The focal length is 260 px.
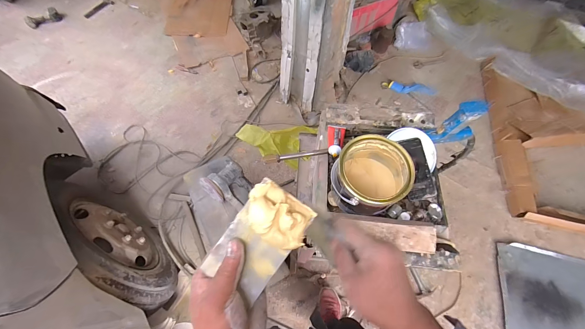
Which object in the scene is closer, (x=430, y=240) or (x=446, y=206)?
(x=430, y=240)

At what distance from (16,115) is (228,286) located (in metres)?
1.255

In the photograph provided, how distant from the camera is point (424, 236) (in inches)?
23.19

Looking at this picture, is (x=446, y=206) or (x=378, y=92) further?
(x=378, y=92)

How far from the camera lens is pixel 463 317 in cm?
133.6

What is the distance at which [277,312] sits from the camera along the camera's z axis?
1329 mm

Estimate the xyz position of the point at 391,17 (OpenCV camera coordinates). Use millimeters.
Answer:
(831, -1236, 2172)

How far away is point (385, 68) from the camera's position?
2209 mm

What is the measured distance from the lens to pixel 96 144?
1745 millimetres

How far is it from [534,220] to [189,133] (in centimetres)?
216.0

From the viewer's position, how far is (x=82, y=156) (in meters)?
1.244

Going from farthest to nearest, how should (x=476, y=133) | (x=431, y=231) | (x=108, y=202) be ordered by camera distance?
(x=476, y=133)
(x=108, y=202)
(x=431, y=231)

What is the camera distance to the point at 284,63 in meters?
1.683

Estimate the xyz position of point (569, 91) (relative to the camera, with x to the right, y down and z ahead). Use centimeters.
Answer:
(211.2, -55.2, 196.6)

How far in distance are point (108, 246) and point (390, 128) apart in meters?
1.130

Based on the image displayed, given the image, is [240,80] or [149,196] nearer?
[149,196]

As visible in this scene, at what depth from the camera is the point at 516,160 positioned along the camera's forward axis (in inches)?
63.97

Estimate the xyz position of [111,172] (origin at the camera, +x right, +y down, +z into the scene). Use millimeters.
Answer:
(-1168, 50, 1671)

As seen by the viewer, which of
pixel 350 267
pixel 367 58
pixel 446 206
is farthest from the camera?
pixel 367 58

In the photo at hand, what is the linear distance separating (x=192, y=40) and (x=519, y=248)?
9.057ft

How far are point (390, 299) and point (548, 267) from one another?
1717 mm

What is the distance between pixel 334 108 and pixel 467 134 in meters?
0.376

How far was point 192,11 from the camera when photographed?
2416 millimetres
